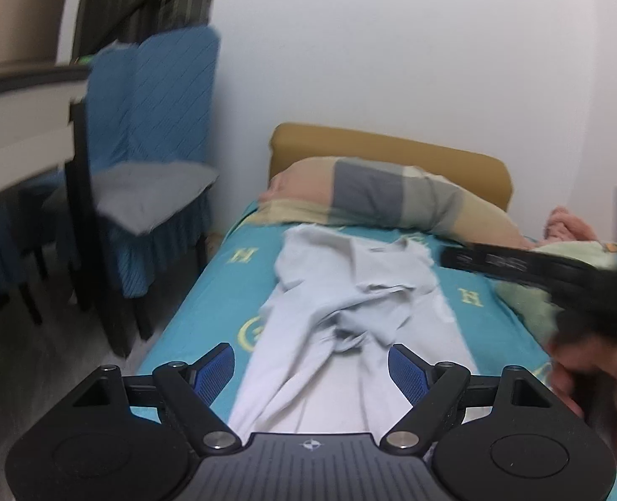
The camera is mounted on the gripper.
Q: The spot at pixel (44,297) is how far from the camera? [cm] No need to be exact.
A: About 90 cm from the camera.
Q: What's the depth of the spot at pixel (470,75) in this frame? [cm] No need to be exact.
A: Somewhere near 87 cm.
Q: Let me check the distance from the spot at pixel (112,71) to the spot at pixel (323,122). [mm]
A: roughly 909 mm
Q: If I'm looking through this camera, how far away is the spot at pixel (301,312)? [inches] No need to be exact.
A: The camera is 14 in from the spot at pixel (301,312).
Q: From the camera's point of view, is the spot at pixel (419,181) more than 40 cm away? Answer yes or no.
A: Yes
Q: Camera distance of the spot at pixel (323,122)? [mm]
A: I'd estimate 1048 mm.
